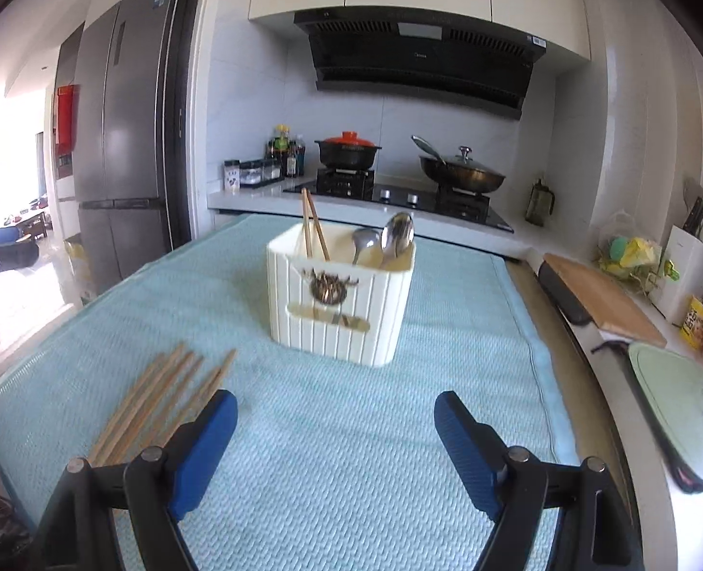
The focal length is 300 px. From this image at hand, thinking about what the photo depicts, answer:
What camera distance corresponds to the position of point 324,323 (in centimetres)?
32.5

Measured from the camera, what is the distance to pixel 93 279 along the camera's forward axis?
4.111 ft

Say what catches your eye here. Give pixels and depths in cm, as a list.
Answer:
- loose chopsticks (160,401): 24.8 cm
- holder (339,314): 31.5 cm

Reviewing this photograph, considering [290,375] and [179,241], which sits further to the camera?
[179,241]

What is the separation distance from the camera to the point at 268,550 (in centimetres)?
14.4

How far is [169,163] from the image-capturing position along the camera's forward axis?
2.603 feet

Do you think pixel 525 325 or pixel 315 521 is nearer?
pixel 315 521

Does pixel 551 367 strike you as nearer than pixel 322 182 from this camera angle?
Yes

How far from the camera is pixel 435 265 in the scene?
63.9 cm

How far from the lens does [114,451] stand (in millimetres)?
178

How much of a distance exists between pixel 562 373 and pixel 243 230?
0.769 m

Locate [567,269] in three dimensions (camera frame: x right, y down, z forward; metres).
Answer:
(0.471, -0.045, 0.521)

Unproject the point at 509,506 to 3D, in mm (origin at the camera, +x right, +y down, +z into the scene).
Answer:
(38, 49, 47)

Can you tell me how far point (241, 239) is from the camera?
68.0cm

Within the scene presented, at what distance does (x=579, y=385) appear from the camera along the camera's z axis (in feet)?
1.068

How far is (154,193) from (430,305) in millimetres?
1005

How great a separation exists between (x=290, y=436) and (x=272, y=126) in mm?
1316

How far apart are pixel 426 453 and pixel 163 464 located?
24.5cm
